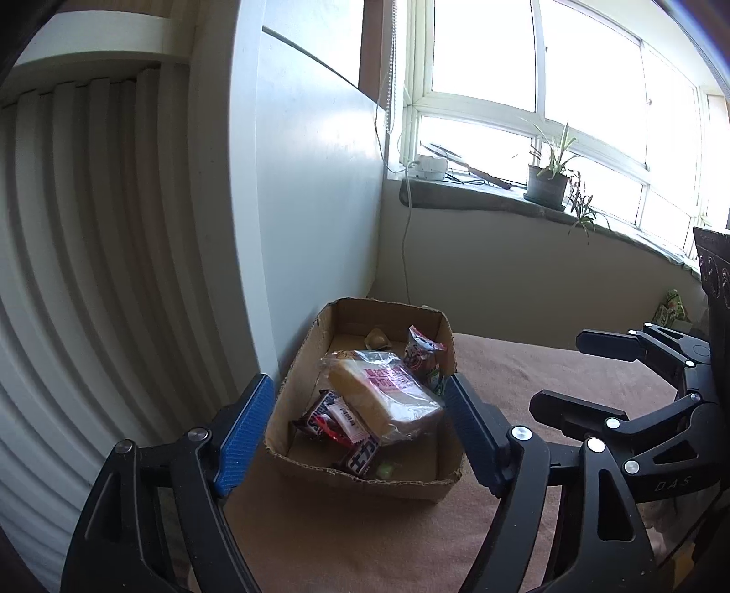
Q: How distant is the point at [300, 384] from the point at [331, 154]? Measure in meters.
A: 0.299
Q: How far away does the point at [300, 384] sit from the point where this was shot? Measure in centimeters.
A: 29.5
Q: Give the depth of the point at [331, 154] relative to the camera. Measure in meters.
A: 0.347
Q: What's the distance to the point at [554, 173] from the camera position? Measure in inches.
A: 23.6
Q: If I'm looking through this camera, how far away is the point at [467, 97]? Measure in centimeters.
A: 109.0
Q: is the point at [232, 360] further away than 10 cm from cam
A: Yes.
